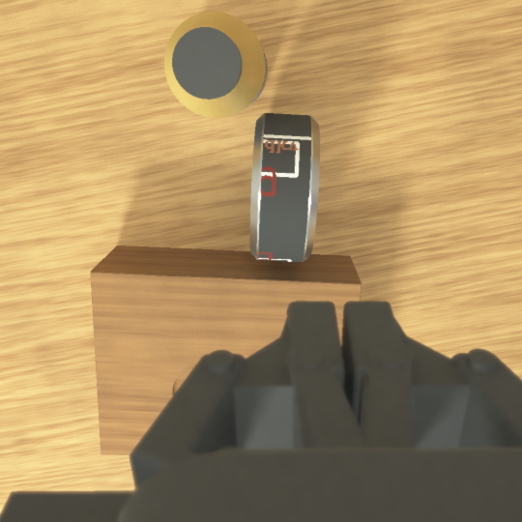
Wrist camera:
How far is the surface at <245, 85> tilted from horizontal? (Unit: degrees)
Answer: About 62 degrees.
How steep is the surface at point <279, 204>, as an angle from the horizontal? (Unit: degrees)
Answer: About 1 degree.
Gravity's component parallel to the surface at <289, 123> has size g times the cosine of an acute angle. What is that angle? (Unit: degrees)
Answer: About 23 degrees.
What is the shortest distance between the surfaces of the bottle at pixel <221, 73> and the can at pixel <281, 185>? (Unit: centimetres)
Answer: About 0.9 centimeters.
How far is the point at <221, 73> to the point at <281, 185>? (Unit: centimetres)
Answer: About 6.5 centimeters.
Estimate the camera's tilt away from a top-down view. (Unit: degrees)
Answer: About 18 degrees.
